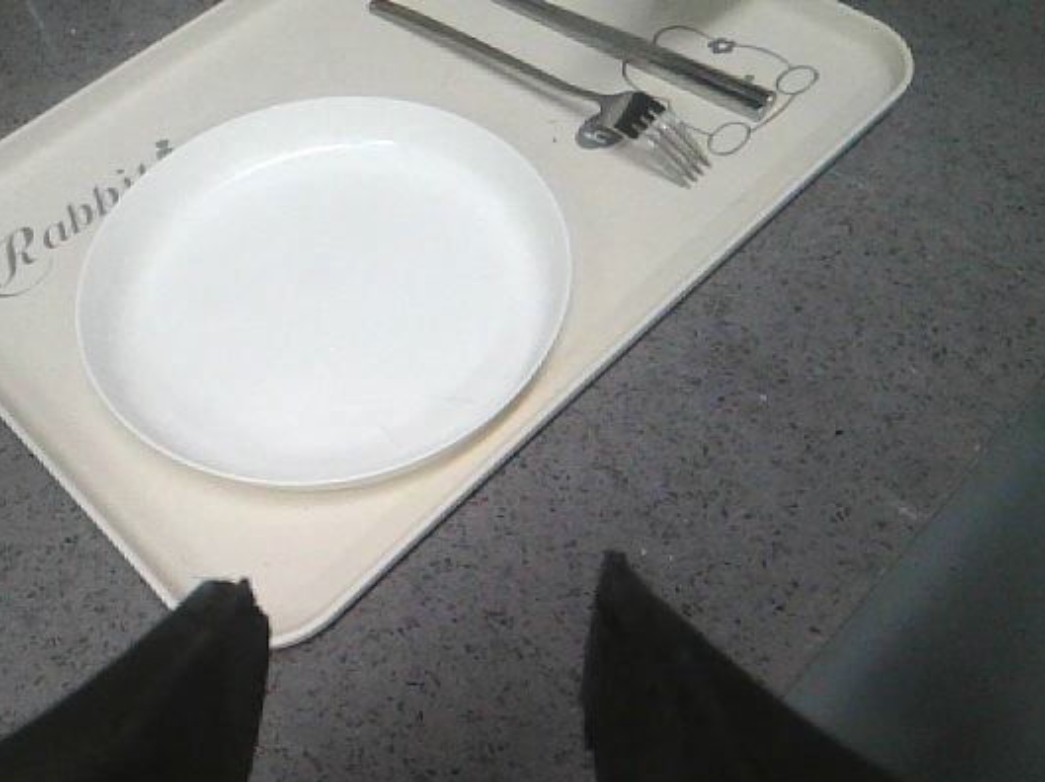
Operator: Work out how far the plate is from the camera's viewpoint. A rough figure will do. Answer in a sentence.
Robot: From the lens, the plate is about 15 inches away.
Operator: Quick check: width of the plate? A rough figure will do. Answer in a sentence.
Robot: In reality, the plate is 7 inches wide.
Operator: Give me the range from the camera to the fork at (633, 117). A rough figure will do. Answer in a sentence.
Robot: Along the camera's viewing axis, the fork at (633, 117) is 16 inches out.
